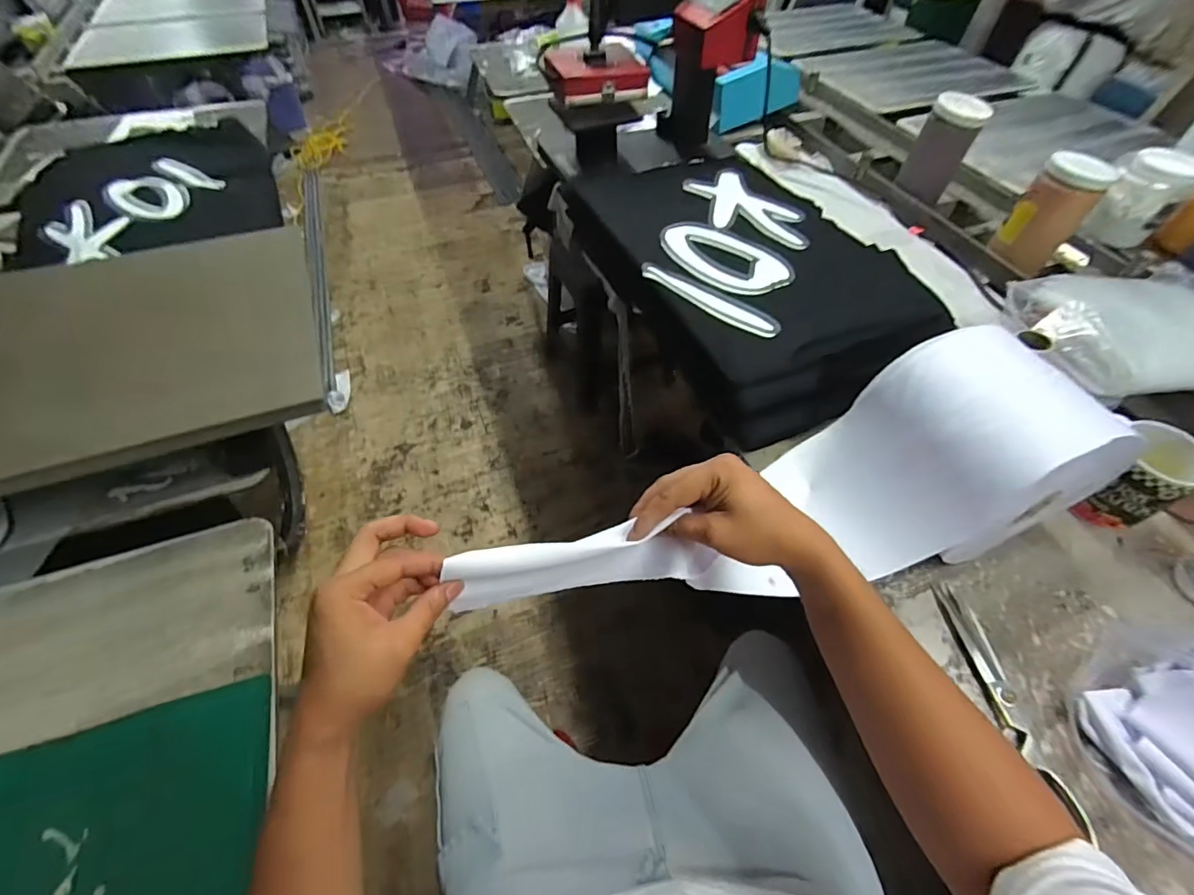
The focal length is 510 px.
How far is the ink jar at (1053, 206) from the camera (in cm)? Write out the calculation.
Opposite edges: (1093, 156), (1007, 264)
Physical size: about 22.5 cm
Size in the image = sqrt((1093 - 1007)^2 + (264 - 156)^2) = 138 px
Distance from the camera = focal length * physical size / size in the image = 510 * 22.5 / 138 = 83.2 cm
